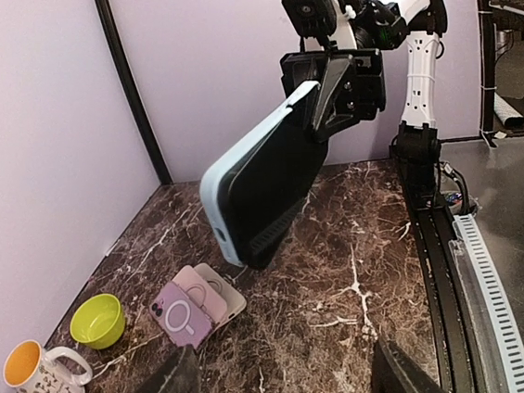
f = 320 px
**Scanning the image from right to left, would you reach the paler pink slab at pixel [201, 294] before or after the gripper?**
after

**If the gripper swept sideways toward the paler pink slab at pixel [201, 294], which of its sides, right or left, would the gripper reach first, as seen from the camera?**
right

